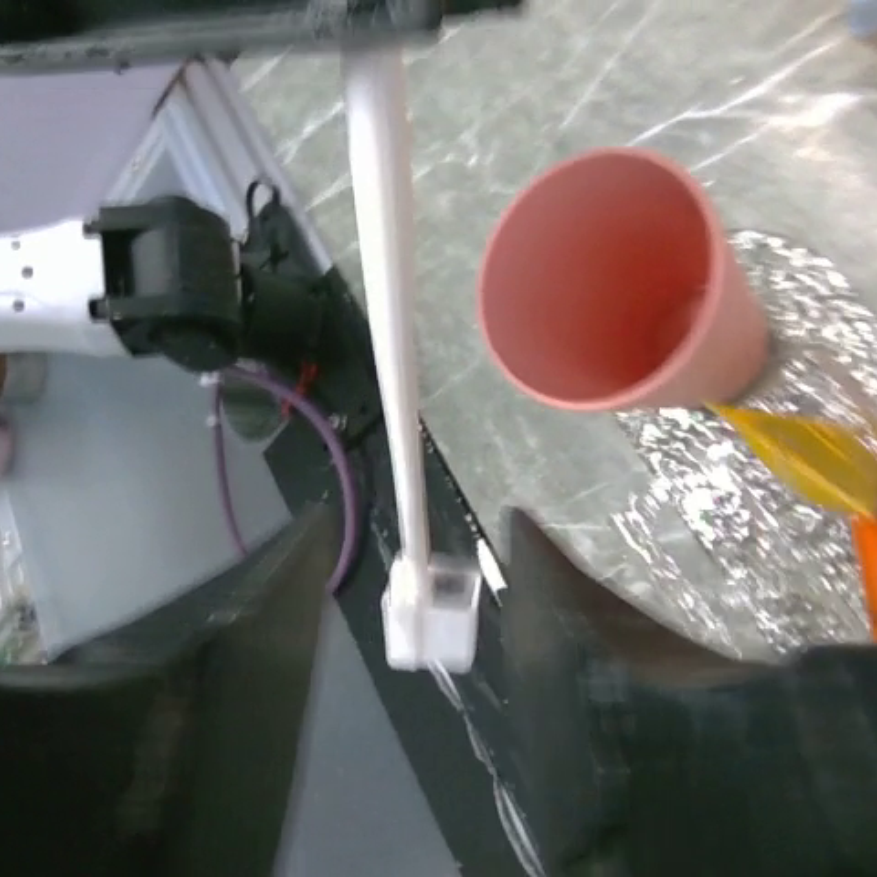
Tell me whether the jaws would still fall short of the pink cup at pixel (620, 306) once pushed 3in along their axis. Yes
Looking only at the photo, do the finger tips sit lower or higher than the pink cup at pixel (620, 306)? Lower
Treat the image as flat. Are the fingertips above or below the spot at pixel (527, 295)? Below
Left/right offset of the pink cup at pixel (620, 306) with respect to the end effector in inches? Right 3.3in
